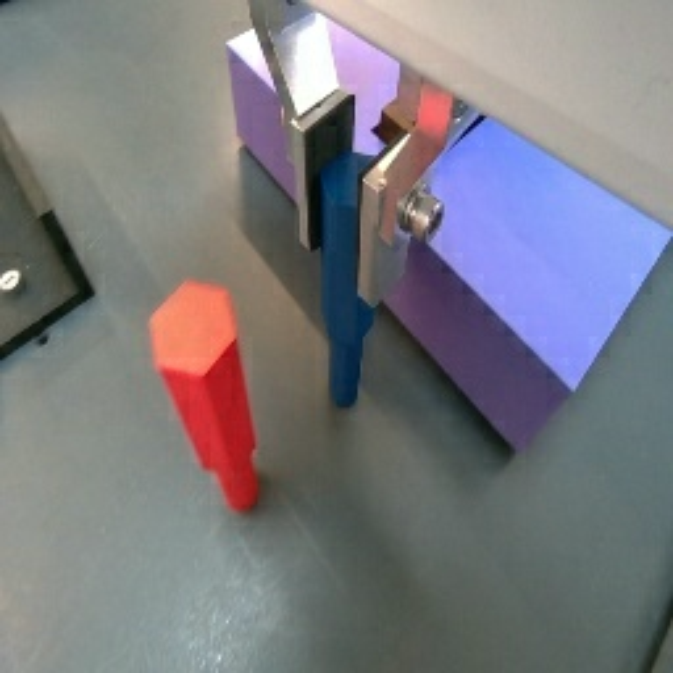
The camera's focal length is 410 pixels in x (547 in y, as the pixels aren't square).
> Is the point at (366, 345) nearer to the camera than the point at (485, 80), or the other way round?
The point at (485, 80).
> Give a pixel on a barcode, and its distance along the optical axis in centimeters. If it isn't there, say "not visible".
not visible
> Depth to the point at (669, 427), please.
Roughly 21.2 cm.
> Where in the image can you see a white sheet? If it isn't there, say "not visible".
not visible
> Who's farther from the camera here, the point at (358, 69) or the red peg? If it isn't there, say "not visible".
The point at (358, 69).
